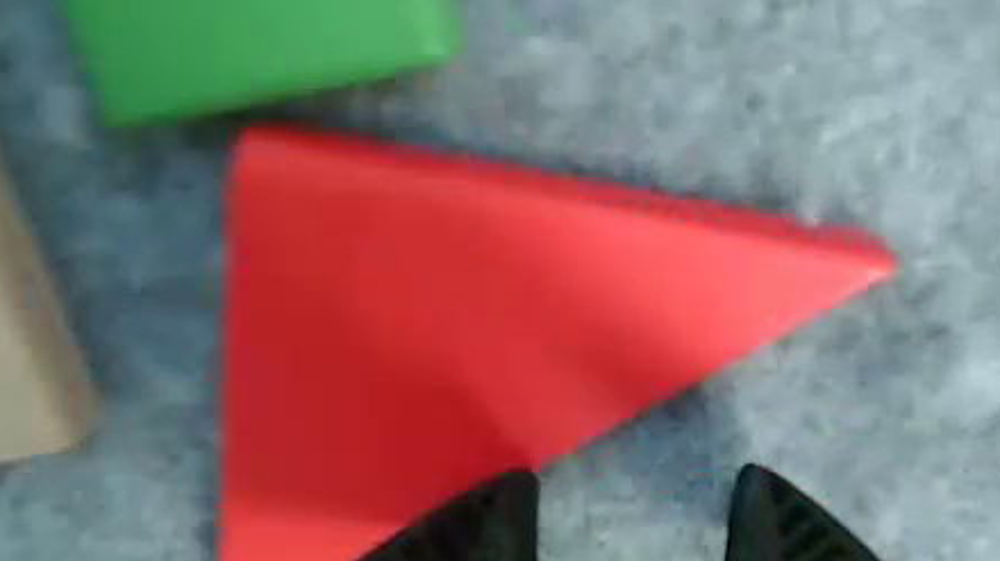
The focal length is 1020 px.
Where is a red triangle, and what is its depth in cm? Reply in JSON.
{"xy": [448, 321], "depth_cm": 10.7}
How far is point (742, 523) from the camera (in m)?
0.109
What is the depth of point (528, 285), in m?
0.105
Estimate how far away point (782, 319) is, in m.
0.106
